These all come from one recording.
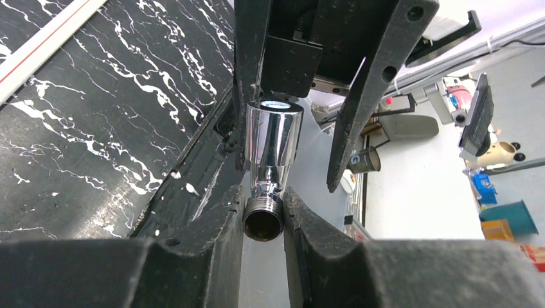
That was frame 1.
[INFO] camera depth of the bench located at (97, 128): 0.370m
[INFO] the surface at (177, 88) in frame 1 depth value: 0.492m
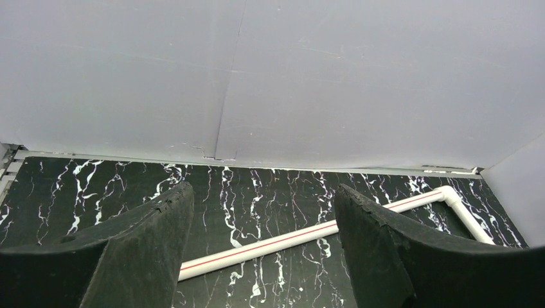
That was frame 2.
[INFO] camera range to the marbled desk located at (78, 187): 0.500m
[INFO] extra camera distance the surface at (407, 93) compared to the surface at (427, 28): 0.104m
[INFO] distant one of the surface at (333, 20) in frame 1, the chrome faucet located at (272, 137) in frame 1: The surface at (333, 20) in frame 1
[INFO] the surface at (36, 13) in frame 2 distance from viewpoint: 0.343m
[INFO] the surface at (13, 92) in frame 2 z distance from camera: 0.430m
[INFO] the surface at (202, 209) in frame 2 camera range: 0.530m
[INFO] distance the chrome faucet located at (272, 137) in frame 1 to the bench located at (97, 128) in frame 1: 0.334m
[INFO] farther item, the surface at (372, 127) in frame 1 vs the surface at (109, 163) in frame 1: The surface at (372, 127) in frame 1
